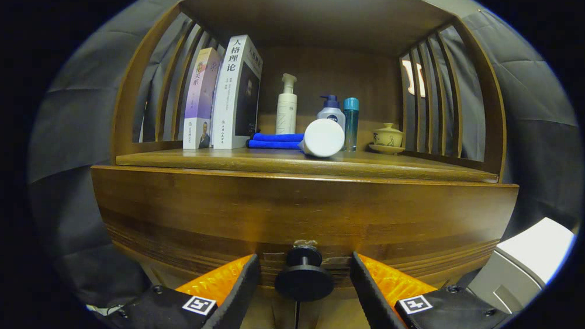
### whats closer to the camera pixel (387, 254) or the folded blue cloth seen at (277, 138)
pixel (387, 254)

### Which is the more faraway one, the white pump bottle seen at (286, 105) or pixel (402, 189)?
white pump bottle seen at (286, 105)

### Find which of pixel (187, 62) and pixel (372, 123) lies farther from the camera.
pixel (372, 123)

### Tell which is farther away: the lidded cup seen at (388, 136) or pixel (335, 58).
pixel (335, 58)

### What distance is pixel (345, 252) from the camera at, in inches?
5.2

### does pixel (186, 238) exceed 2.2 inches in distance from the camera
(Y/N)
Y.

